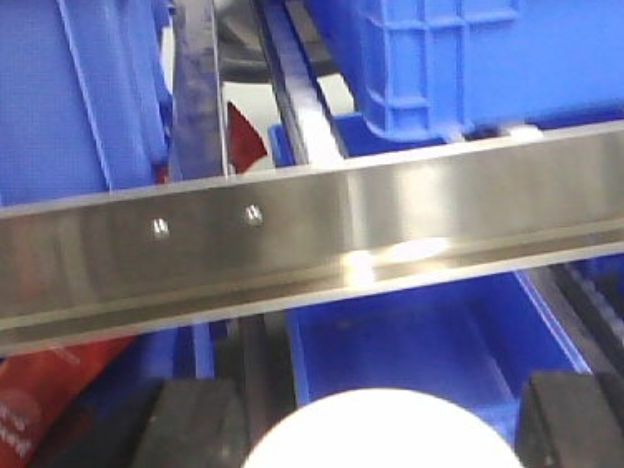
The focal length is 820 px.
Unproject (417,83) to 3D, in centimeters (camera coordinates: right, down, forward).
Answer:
(7.4, -10.6, 56.9)

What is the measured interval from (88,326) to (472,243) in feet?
0.82

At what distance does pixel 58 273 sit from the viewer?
0.50 m

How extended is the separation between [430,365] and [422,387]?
0.05 metres

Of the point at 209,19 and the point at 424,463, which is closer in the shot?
the point at 424,463

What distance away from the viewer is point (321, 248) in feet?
1.75

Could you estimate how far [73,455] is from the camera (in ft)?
0.32

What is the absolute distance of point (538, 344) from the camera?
1.06 meters

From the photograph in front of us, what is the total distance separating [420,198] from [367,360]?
688mm

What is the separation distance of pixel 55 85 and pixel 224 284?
0.517ft

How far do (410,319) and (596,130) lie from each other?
29.19 inches

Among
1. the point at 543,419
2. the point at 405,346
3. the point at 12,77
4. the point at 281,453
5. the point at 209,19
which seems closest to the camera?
the point at 543,419

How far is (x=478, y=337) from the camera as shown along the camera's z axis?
1.19m

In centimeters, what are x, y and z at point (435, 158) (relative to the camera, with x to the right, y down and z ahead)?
(7.8, -4.7, 50.9)

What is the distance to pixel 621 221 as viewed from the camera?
555 mm

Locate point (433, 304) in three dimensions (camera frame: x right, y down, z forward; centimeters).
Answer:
(18.6, 10.8, 124.8)

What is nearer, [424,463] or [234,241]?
[424,463]

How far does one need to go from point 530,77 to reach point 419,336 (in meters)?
0.68

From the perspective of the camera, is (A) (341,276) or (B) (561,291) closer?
(A) (341,276)

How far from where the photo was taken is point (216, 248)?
1.697ft

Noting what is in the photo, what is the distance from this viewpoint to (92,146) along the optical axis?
515mm

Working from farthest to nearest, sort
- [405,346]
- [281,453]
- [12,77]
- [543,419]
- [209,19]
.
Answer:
[405,346] > [209,19] > [12,77] > [281,453] > [543,419]

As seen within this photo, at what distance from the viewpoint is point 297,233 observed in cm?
52.3
